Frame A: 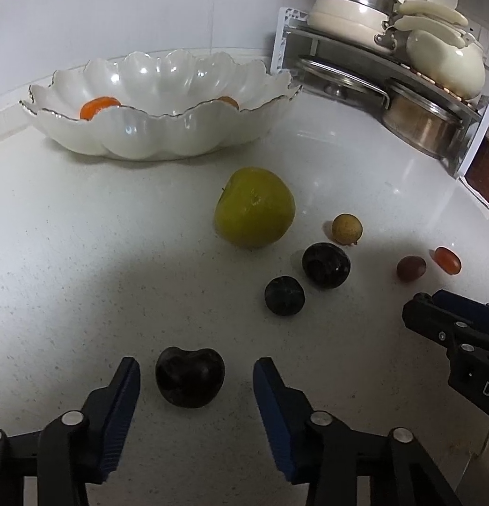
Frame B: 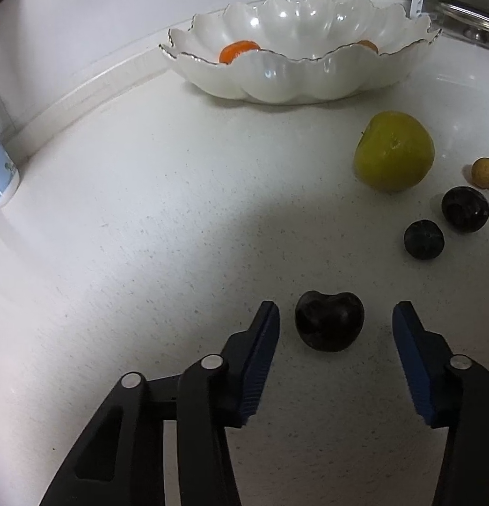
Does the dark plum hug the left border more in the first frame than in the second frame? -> Yes
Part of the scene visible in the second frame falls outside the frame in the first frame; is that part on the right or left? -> Left
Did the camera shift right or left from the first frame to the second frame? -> Left
